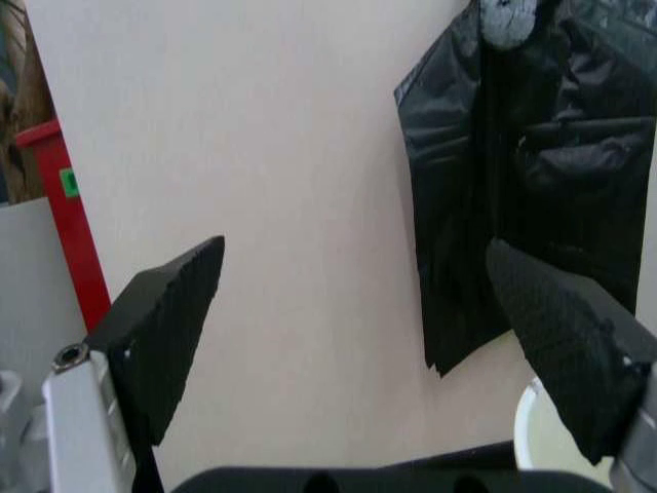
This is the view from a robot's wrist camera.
Query: Tell me the distance from the viewpoint to the surface at (272, 155). Report lengths in cm. Roughly is fine. Answer in JSON.
Result: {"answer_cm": 48}
Query: Which one is farther, camera-wise: the surface at (42, 161) or the surface at (455, 217)? Answer in JSON.
Result: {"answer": "surface at (42, 161)"}
Query: Compute the depth of the surface at (209, 22) in camera coordinates. Report lengths in cm. Roughly is fine. Answer in JSON.
Result: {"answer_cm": 44}
Query: If I'm looking through this camera, how far away is the surface at (294, 304)? Report lengths in cm. Roughly is fine. Answer in JSON.
Result: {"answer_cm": 53}
